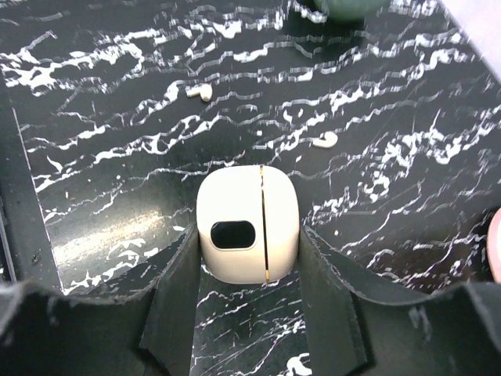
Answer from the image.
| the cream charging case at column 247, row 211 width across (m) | 0.043 |
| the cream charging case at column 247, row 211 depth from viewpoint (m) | 0.128 |
